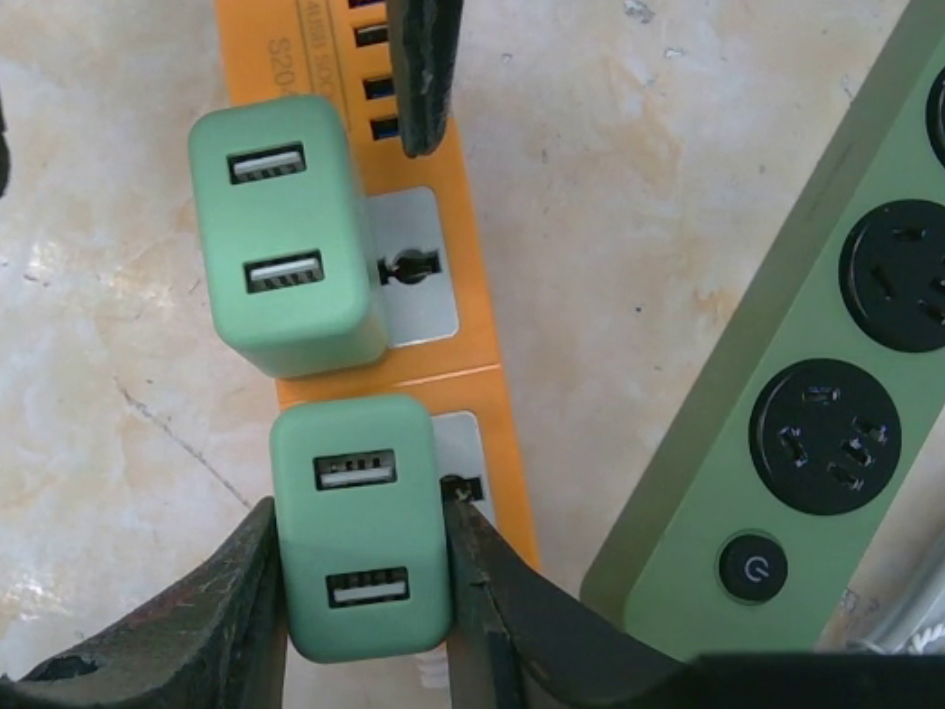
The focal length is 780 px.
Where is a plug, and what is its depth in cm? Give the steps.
Location: (286, 236)
Edges: (203, 251), (369, 225)
Apparent span = √((369 - 203)² + (251 - 225)²) = 168 px
Real span ≈ 2.6 cm
Depth = focal length × real span / apparent span = 780 × 2.6 / 168 = 12.1 cm
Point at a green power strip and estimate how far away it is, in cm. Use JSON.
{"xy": [765, 489], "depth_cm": 18.1}
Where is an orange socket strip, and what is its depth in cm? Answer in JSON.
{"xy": [291, 17], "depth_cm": 17.2}
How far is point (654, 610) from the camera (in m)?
0.18
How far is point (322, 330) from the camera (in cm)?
12.1
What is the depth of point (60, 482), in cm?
19.8
